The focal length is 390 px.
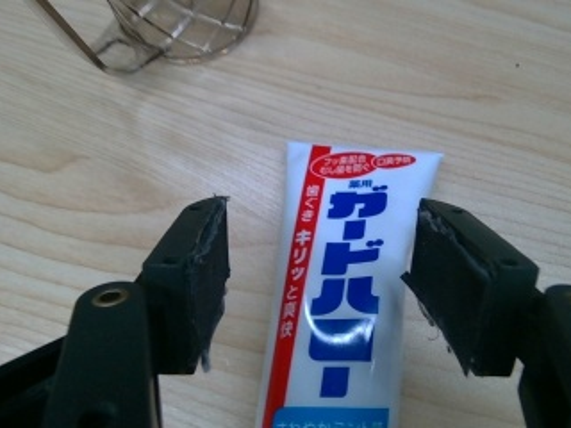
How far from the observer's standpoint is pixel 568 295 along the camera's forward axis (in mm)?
68

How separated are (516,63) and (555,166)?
56 millimetres

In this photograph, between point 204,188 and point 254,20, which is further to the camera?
point 254,20

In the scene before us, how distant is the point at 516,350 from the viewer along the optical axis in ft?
0.242

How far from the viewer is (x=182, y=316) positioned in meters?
0.074

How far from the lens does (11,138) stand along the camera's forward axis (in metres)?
0.178

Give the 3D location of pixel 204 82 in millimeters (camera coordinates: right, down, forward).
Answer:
(-39, -62, 185)

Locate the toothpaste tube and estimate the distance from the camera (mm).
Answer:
(341, 295), 116 mm

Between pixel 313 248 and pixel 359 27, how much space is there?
0.128 meters

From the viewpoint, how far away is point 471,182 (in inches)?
6.36

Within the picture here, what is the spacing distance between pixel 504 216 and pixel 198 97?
0.143 m

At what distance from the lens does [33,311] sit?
149 millimetres

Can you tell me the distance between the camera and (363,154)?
14.7 centimetres

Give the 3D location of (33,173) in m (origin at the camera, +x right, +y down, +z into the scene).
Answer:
(-0.111, -0.018, 0.171)

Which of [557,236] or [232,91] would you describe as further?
[232,91]

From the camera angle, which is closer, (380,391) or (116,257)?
(380,391)

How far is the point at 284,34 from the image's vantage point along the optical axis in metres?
0.194

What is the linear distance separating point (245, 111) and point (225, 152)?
0.023 meters
